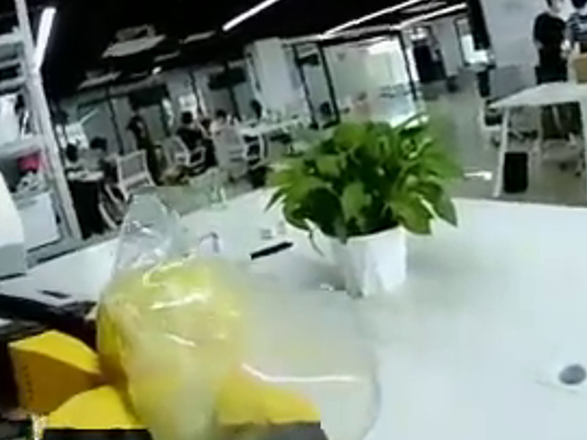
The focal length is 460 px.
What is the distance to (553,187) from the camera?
3.304 m

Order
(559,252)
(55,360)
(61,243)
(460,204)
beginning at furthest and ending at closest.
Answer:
(61,243), (460,204), (559,252), (55,360)

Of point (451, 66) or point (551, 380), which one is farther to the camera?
point (451, 66)

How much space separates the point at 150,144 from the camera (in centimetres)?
526.2

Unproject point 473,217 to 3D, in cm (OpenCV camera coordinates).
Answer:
(46.6, 0.2, 111.6)

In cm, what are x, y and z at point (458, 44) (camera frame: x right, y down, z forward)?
(215.7, -208.9, 518.8)

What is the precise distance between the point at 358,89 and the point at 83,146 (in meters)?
3.387

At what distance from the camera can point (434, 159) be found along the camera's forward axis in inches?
31.27

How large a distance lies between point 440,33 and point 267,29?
224.7 cm

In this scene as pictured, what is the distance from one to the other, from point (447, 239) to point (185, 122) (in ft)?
15.954

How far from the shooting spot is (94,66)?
4906mm

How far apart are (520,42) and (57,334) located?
17.206 ft

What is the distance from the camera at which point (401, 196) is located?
772 millimetres

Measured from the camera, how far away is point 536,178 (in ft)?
11.950

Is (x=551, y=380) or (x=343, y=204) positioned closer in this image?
(x=551, y=380)

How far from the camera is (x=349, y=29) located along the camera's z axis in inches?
208.40

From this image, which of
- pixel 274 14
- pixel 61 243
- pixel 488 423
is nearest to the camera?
pixel 488 423

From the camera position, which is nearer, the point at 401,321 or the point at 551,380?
the point at 551,380

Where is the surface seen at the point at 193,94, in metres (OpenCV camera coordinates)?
(-1.210, -1.563, 5.434)

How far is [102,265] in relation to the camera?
4.584ft

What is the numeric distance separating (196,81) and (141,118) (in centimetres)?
83.3

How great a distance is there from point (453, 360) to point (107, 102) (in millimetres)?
5297

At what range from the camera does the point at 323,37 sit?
534.5cm
